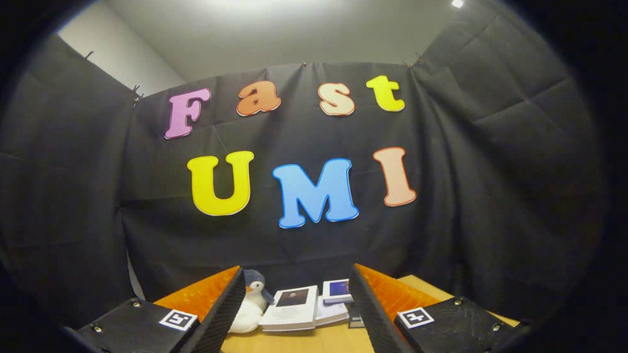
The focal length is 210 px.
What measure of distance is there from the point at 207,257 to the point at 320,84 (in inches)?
45.69

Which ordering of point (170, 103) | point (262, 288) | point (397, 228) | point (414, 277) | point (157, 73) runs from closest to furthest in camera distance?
point (262, 288) → point (414, 277) → point (397, 228) → point (170, 103) → point (157, 73)

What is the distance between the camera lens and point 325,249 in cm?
84.5

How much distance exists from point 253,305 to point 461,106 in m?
1.217

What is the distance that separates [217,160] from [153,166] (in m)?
0.401

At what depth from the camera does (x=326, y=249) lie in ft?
2.774

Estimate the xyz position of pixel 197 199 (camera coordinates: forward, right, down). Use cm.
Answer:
(86.3, -54.4, 11.6)

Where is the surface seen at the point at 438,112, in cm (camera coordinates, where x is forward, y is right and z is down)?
(90.2, 65.5, -38.7)

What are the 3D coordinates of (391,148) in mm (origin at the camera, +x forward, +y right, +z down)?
(952, 376, -159)

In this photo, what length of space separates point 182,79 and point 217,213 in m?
2.708

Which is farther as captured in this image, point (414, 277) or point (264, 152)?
point (264, 152)

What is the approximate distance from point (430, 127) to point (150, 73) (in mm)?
2795

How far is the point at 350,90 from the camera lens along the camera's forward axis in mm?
1042

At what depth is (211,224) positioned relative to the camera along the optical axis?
0.843 meters

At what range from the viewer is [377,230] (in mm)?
867

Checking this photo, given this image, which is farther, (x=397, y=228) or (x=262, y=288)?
(x=397, y=228)

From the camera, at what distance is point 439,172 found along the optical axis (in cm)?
86.9

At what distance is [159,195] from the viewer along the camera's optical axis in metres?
0.847

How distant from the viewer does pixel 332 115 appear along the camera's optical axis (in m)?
0.993

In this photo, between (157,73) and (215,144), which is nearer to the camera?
(215,144)

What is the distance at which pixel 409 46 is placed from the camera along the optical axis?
77.42 inches

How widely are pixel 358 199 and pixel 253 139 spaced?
0.578m

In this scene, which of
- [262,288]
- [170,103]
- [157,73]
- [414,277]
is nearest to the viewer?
[262,288]
